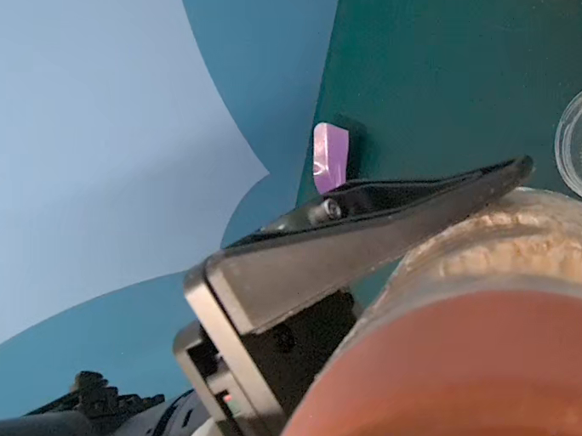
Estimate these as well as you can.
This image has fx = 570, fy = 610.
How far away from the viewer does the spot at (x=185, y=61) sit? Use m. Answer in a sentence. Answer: The spot at (x=185, y=61) appears at a camera distance of 0.736 m.
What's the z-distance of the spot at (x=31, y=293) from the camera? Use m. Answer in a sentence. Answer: Relative to the camera, the spot at (x=31, y=293) sits at a depth of 0.754 m.
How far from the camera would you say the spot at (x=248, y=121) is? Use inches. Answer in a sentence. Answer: From the viewpoint of this photo, the spot at (x=248, y=121) is 31.0 in away.
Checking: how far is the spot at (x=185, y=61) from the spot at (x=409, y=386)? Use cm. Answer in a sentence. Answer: From the spot at (x=185, y=61) to the spot at (x=409, y=386) it is 70.6 cm.
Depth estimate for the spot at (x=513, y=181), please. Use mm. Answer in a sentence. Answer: Along the camera's viewing axis, the spot at (x=513, y=181) is 151 mm out.
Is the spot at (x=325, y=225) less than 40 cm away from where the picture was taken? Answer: yes
